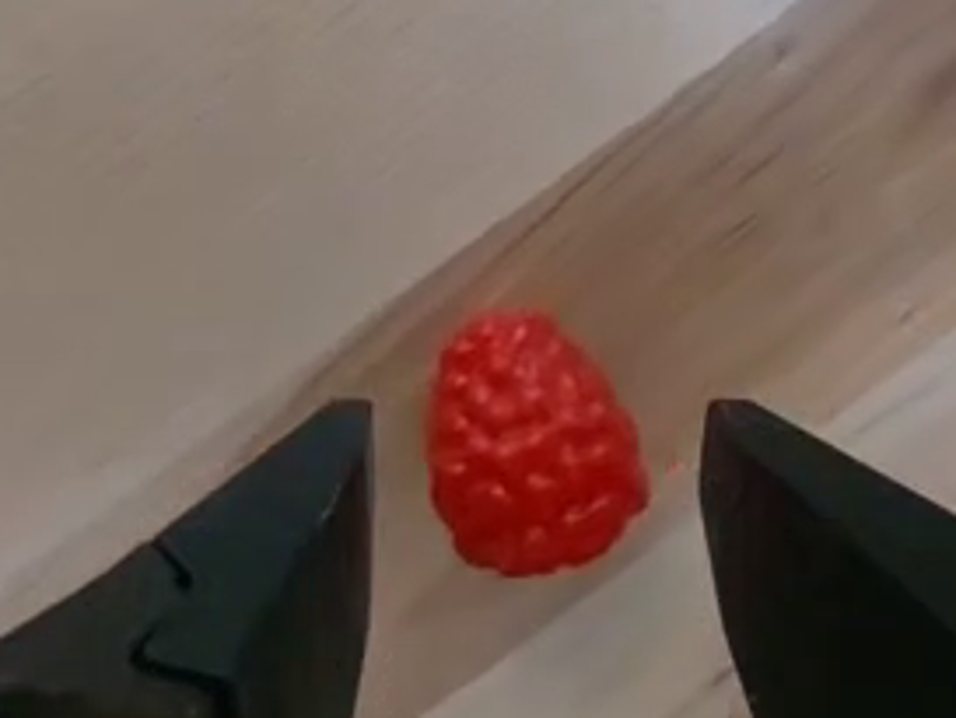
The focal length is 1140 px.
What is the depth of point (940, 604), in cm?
6.7
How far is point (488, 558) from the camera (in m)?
0.121
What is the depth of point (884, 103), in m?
0.135
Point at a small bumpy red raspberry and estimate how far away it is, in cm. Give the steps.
Location: (530, 429)
Edge pixels: (495, 311), (560, 569)
Size in the image = √((560 - 495)² + (569 - 311)²) = 266 px
True size ≈ 2.8 cm
Depth = focal length · true size / size in the image = 1140 · 2.8 / 266 = 12.0 cm
